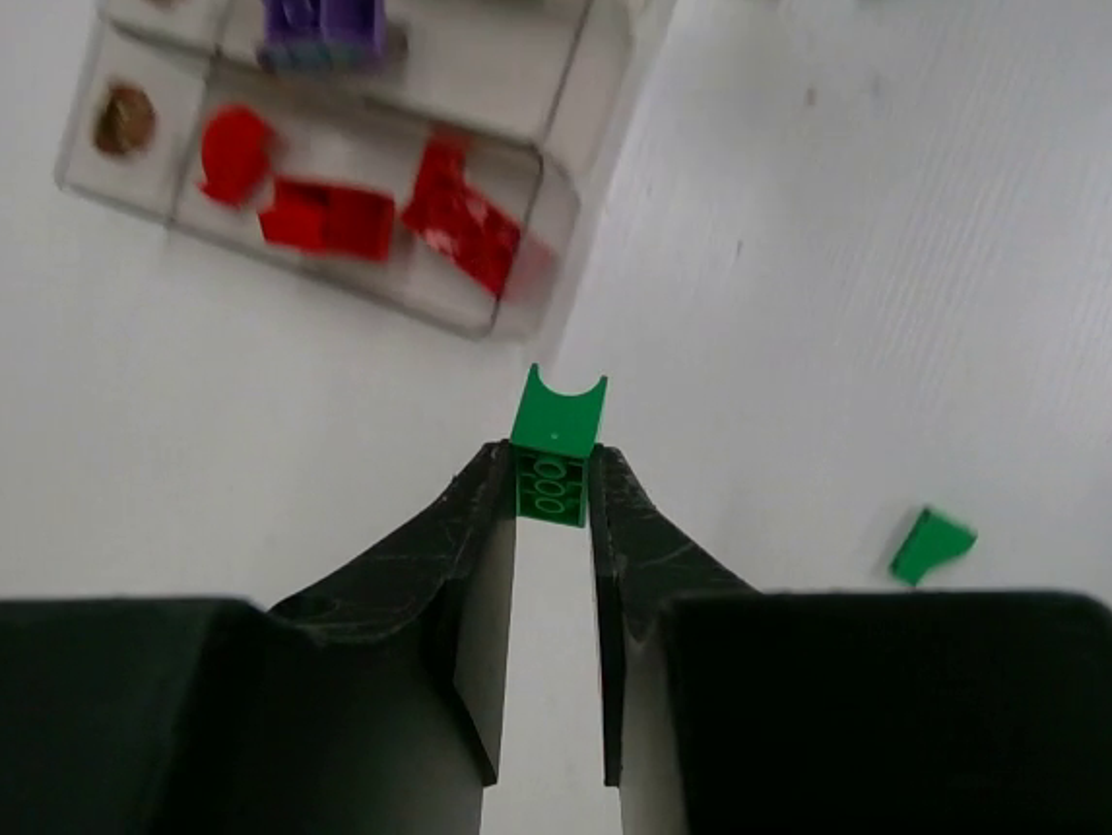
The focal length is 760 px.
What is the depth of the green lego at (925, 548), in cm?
28.5
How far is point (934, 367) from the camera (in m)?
0.312
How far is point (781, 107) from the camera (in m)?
0.328
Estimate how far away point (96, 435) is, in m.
0.425
